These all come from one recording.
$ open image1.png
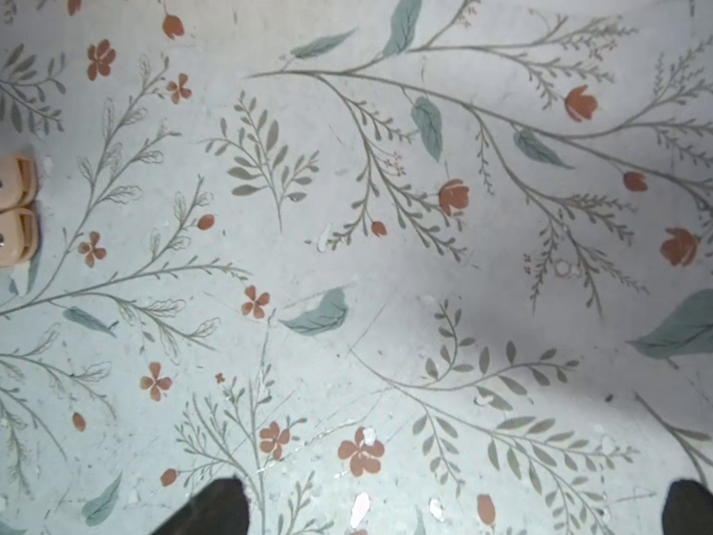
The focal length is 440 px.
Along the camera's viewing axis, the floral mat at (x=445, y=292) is 159 mm out.
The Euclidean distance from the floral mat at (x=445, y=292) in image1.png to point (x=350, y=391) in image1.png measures 51 mm.
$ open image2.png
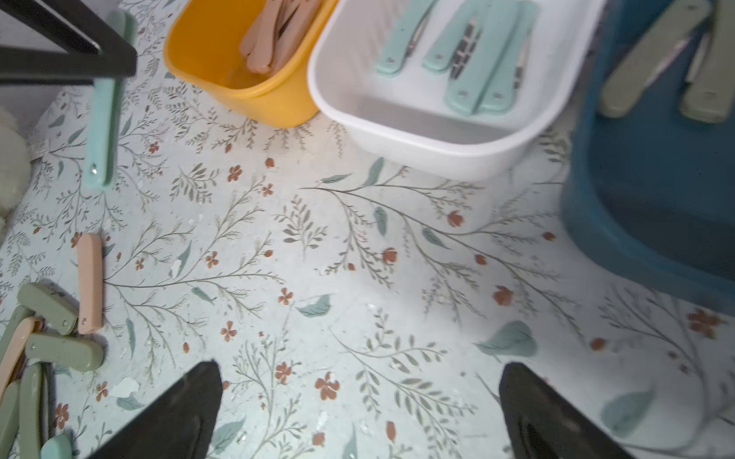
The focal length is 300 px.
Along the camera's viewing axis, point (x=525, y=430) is 88 mm out.
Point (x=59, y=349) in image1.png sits 231 mm from the camera.
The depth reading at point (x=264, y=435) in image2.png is 214 mm.
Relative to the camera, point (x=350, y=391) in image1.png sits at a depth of 173 mm.
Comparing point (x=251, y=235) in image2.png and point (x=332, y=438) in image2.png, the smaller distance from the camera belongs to point (x=332, y=438) in image2.png.
